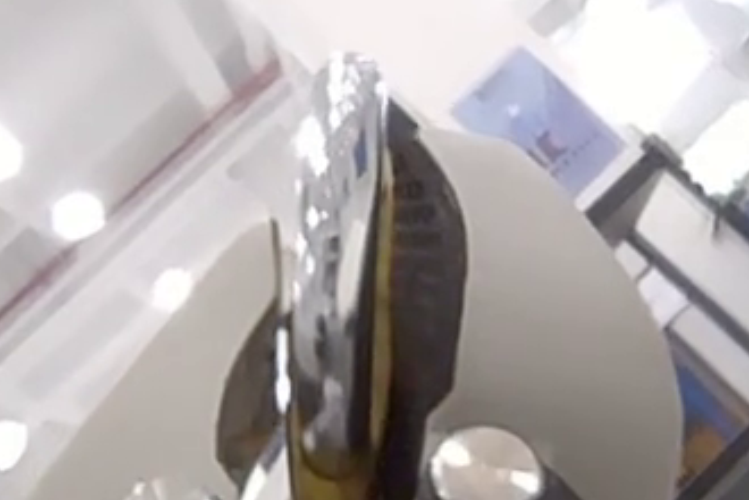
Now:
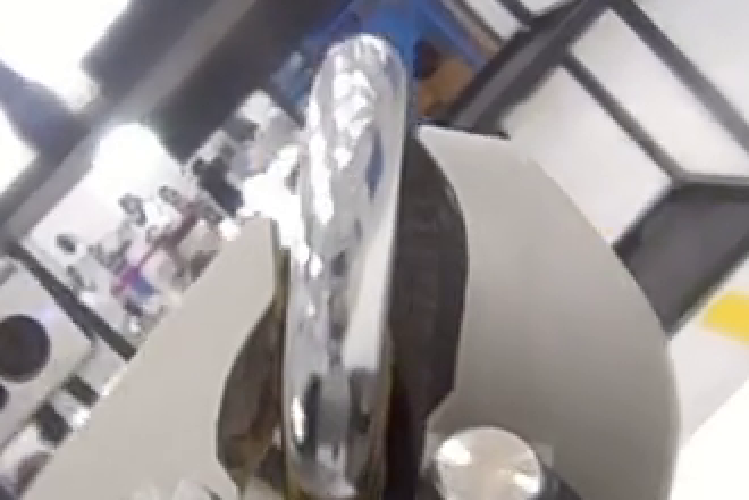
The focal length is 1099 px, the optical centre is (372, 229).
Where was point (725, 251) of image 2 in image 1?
out of view
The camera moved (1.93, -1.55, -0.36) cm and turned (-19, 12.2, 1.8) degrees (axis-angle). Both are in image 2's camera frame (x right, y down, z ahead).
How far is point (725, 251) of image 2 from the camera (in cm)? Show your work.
Same point in image 1: out of view, so can't triangulate
Depth by eye ≈ 131.4 cm
